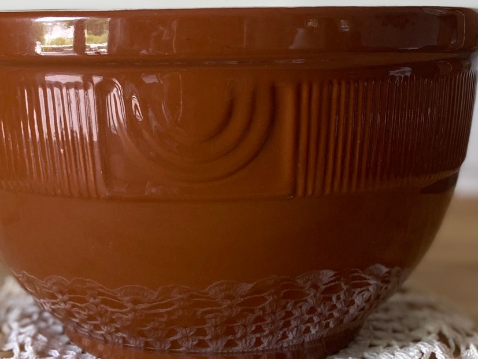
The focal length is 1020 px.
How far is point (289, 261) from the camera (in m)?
0.42
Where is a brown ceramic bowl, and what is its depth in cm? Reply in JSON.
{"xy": [210, 168], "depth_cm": 40.3}
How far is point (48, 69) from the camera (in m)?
0.41
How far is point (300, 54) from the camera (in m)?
0.40
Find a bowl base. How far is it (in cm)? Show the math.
Location: (214, 358)
Endpoints: (76, 345), (354, 336)
Apparent span = √((354 − 76)² + (345 − 336)²) = 278 px
Physical span ≈ 12.5 cm
Distance from the camera = focal length × physical span ÷ apparent span = 1020 × 12.5 ÷ 278 = 45.9 cm
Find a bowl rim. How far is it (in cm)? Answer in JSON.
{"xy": [207, 32], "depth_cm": 38.9}
